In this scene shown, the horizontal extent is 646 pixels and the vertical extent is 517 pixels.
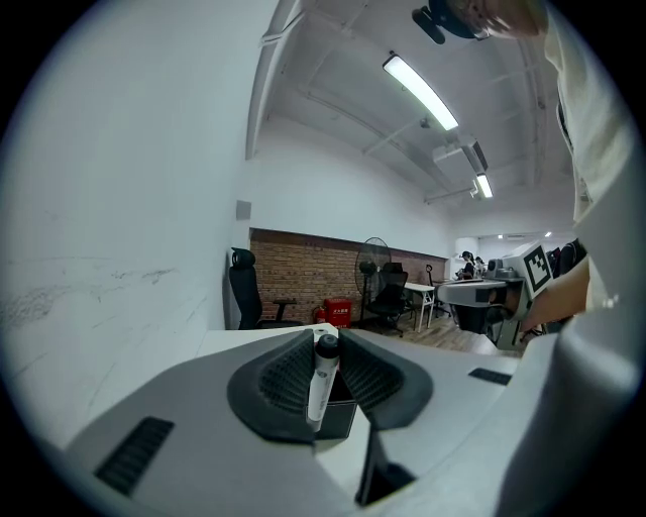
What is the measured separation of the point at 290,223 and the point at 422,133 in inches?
98.97

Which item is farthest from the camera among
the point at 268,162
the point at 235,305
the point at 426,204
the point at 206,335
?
the point at 426,204

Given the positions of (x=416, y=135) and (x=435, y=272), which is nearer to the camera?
(x=416, y=135)

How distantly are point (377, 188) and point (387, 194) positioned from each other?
0.849 feet

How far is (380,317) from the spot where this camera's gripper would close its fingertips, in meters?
2.809

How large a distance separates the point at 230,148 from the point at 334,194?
1562 mm

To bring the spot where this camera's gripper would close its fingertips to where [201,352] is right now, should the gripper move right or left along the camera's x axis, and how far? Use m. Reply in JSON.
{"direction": "left", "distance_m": 0.406}

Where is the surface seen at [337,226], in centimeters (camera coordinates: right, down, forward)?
(19.6, -40.8, 204.7)

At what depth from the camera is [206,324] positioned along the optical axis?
516 mm

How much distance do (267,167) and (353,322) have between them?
8.300 ft

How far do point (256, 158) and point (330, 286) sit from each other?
192.5 cm

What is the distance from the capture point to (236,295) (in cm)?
96.4

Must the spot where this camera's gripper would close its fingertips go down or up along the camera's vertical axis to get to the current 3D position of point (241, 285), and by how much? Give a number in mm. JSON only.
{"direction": "down", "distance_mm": 165}

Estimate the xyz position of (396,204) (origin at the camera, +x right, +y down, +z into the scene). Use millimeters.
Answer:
(1360, -973, 2607)

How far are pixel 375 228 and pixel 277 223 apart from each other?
153.9cm

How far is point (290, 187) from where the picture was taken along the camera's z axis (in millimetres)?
1741

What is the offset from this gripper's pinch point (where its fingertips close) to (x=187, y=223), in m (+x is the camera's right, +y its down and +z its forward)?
(-0.375, -0.142, 0.217)

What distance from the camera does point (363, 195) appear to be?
2261 millimetres

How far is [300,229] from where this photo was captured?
1813 millimetres

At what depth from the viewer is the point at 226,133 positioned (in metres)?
0.487

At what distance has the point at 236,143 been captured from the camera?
0.747m

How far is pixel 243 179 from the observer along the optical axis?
1.355 meters

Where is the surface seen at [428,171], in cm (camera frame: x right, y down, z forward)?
(211.1, -171.7, 246.9)

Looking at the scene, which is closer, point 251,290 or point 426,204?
point 251,290

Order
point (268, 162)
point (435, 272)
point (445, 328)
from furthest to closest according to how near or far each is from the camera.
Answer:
1. point (435, 272)
2. point (445, 328)
3. point (268, 162)

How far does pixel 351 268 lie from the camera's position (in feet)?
7.556

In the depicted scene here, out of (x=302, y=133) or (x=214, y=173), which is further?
(x=302, y=133)
